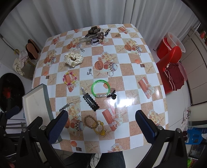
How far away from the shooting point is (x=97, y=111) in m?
0.313

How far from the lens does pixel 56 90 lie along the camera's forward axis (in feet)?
1.132

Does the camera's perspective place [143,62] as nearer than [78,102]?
No

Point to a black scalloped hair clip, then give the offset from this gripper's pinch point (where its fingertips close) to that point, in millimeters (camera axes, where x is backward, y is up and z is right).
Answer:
[91, 102], offset (-192, -20, -43)

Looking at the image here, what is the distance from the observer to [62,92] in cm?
34.1

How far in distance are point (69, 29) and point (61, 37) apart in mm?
296

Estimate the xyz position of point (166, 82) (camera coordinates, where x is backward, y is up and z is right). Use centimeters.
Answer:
(-66.4, 6.4, 71.6)

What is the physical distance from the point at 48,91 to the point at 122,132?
401mm

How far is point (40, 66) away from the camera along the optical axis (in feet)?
1.290

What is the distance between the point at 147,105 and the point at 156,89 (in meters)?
0.094

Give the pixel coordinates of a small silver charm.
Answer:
(83, 91)

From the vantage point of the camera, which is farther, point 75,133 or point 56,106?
point 56,106

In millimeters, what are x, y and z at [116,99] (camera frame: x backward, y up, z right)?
(-323, -47, 62)

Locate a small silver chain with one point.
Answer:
[89,72]

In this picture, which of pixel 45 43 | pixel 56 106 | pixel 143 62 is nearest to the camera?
pixel 56 106

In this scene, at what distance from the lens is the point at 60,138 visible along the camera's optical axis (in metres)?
0.272

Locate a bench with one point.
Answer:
(129, 72)

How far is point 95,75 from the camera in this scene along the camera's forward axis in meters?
0.356

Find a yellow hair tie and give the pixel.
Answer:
(100, 127)

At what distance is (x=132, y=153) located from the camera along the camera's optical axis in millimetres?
713

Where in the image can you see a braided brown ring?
(90, 122)

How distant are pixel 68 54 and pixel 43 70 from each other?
0.671 feet

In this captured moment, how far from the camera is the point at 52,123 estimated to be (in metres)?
0.077
